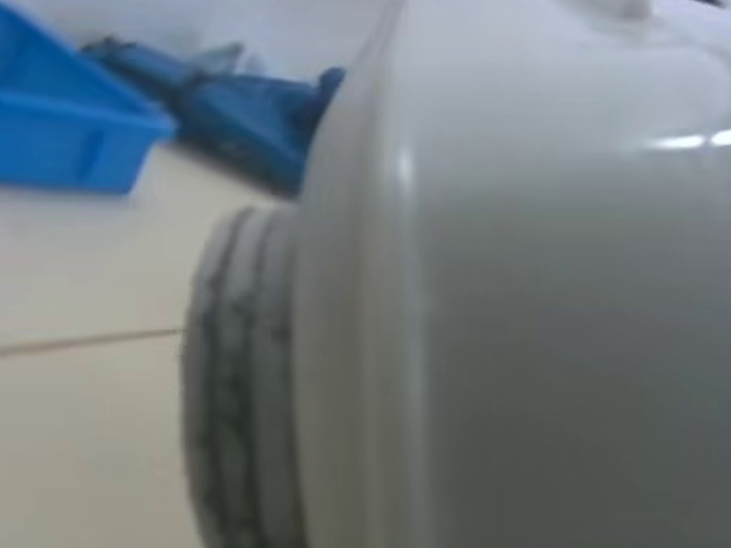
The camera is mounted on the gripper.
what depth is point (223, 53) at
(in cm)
88.5 cm
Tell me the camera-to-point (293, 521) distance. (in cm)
5.9 cm
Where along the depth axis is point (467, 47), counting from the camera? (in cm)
7.3 cm
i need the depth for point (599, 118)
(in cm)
6.5 cm
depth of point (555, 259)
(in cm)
5.8 cm
